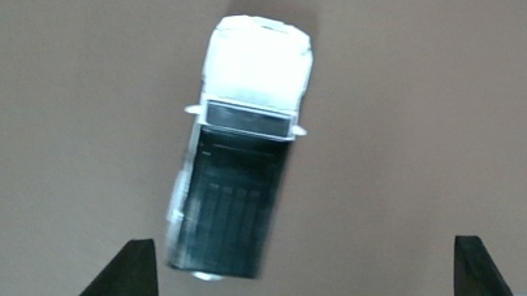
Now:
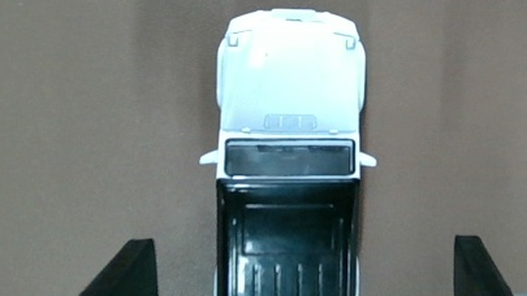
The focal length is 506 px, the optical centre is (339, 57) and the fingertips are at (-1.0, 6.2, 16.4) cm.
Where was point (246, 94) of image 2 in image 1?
[226, 72]
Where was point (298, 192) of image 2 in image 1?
[250, 142]
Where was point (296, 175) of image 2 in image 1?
[250, 131]
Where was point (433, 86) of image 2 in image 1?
[355, 89]
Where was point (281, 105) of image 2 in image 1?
[248, 84]
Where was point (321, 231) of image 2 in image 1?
[259, 169]
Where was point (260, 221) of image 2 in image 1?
[221, 156]
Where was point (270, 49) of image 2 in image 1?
[248, 44]
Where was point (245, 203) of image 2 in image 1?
[213, 142]
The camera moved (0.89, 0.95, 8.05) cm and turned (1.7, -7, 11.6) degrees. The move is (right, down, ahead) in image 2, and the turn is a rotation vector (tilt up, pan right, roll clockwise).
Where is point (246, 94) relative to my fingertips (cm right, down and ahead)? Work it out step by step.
In image 1: (226, 72)
Lens distortion: small
Without the rotation = (226, 72) rotated by (-1.7, 7, -11.6) degrees = (296, 102)
Shift in x = 296 - 246 = 50 px
Pixels from centre = 296 - 339 = -43 px
Depth = (focal length * move right - pixels from centre * move ahead) / shift = (506 * 0.89 - (-43) * 8.05) / 50 = (450.34 - (-346.15)) / 50 = 796.49 / 50 = 15.9 cm
Right of the camera = (x - centre x) * depth / focal length = (246 - 339) * 15.9 / 506 = -2.9 cm
Down from the camera = (y - centre y) * depth / focal length = (94 - 57) * 15.9 / 506 = 1.2 cm
From the fingertips = (right, down, depth) - fingertips = (-2.9, 1.2, 15.9) - (-1.0, 6.2, 16.4) = (-1.9, -5.0, -0.5) cm
Would the fingertips close on that exact spot? no
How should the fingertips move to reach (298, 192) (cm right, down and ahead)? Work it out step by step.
In image 1: (250, 142)
Lens distortion: small
Without the rotation = (250, 142) rotated by (-1.7, 7, -11.6) degrees = (332, 166)
Shift in x = 332 - 298 = 34 px
Pixels from centre = 332 - 339 = -7 px
Depth = (focal length * move right - pixels from centre * move ahead) / shift = (506 * 0.89 - (-7) * 8.05) / 34 = (450.34 - (-56.35)) / 34 = 506.69 / 34 = 14.9 cm
Right of the camera = (x - centre x) * depth / focal length = (298 - 339) * 14.9 / 506 = -1.2 cm
Down from the camera = (y - centre y) * depth / focal length = (192 - 57) * 14.9 / 506 = 4.0 cm
From the fingertips = (right, down, depth) - fingertips = (-1.2, 4.0, 14.9) - (-1.0, 6.2, 16.4) = (-0.2, -2.2, -1.5) cm
Would the fingertips close on that exact spot? no
